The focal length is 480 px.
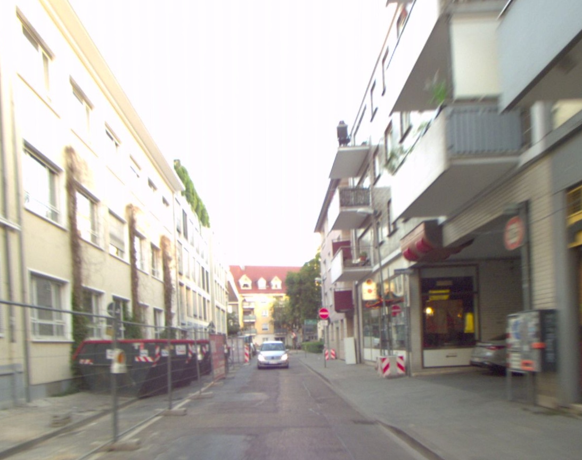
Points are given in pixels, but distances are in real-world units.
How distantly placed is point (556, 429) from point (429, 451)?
2242 millimetres

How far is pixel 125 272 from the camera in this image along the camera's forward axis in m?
23.3

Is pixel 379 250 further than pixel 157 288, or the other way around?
pixel 157 288

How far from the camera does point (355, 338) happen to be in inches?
1052

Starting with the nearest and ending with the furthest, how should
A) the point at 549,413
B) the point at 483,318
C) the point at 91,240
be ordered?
the point at 549,413 → the point at 483,318 → the point at 91,240

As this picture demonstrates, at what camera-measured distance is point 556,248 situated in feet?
27.0

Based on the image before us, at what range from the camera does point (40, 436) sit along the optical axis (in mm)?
8724

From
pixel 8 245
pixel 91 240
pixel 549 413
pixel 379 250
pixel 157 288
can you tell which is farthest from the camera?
pixel 157 288

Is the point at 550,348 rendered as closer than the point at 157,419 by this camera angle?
Yes

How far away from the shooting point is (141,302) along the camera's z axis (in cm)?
2539

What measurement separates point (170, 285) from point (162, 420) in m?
22.3

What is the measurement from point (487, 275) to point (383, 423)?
953cm

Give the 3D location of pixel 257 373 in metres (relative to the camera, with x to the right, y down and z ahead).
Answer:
(-1.71, 7.24, 23.77)

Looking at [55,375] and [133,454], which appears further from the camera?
[55,375]

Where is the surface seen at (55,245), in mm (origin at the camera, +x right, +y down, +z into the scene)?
(-7871, 542, 16207)

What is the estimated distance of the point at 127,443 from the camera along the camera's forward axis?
7.68 m

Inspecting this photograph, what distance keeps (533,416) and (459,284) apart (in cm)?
945

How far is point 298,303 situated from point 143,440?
182 feet

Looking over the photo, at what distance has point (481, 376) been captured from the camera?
15.6 metres

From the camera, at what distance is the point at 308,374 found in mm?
22432

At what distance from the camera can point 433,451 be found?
6376mm

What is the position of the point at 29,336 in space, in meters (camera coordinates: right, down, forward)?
(-7.61, 3.02, 13.45)

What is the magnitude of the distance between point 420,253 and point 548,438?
26.2 ft
